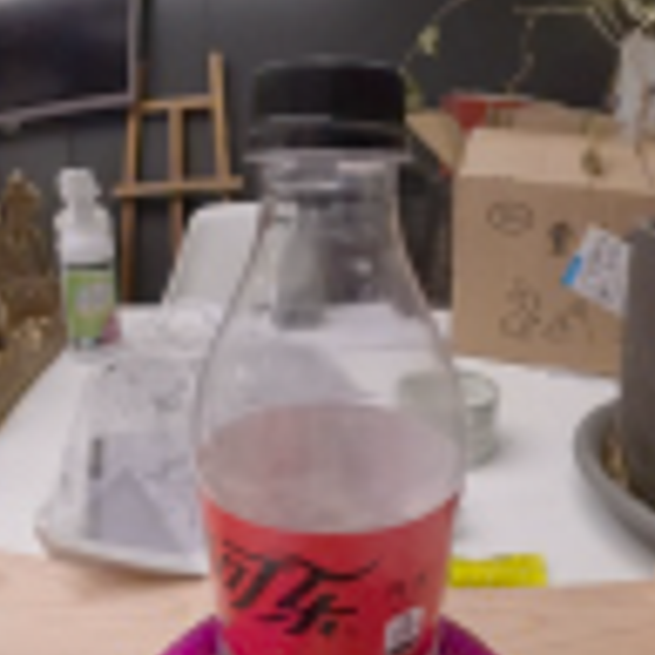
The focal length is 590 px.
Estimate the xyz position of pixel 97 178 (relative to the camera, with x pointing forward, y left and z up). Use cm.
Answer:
(225.2, 93.9, 62.9)

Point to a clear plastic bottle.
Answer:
[327, 415]

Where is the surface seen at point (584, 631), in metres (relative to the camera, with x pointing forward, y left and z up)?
(0.265, -0.139, -0.160)

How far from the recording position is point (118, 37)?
6.567 ft

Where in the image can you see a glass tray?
(145, 462)

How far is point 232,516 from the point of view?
0.09 meters

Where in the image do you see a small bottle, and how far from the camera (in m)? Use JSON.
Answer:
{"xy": [84, 259], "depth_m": 0.638}

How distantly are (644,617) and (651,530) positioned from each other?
5.3 cm

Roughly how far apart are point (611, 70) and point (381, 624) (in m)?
2.63

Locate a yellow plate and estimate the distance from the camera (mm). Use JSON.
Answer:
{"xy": [503, 570], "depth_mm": 314}

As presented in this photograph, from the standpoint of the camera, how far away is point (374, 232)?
9.1cm

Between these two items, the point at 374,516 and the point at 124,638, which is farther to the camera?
the point at 124,638

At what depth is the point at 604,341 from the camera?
61.4 cm

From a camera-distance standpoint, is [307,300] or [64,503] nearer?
[307,300]

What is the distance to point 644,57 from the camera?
1.71 m

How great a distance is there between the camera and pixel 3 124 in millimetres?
2157

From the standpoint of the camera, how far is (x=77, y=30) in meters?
1.99

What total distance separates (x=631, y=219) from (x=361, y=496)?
1.948 feet

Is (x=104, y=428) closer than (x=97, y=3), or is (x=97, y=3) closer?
(x=104, y=428)

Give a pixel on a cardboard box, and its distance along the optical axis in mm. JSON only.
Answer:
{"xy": [563, 232], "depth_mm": 602}

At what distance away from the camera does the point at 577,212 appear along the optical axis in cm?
58.9

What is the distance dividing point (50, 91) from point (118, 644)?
2.35 metres
